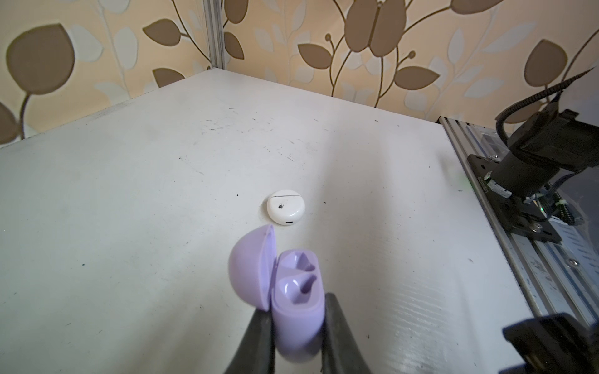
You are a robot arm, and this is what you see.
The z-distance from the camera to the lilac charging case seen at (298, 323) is 2.8 in.
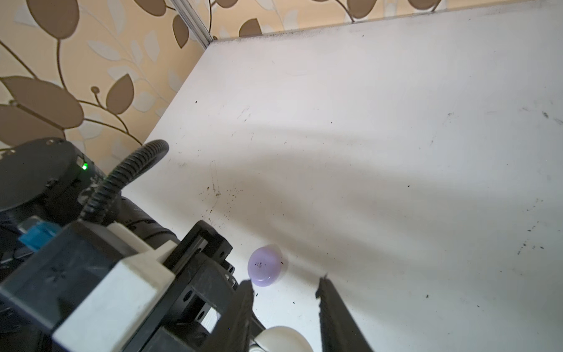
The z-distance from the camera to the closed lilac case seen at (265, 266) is 11.5 in.
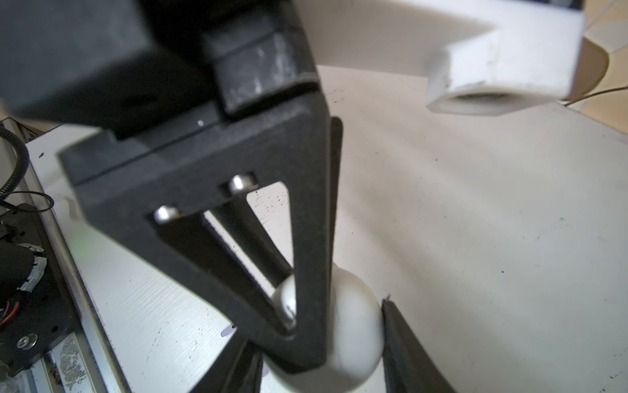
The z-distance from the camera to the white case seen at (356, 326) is 3.2 in.
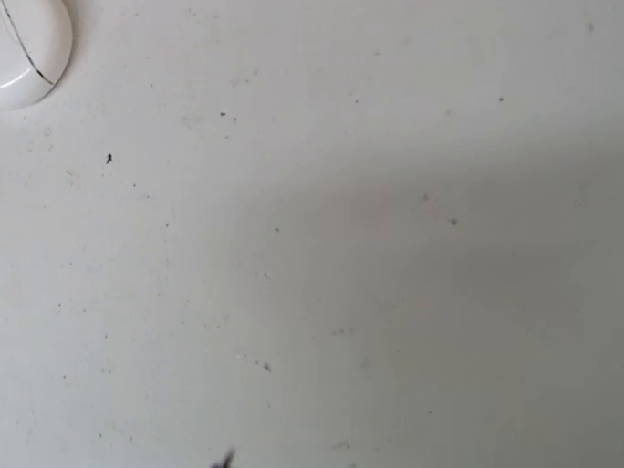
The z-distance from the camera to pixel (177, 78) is 8.2 in.
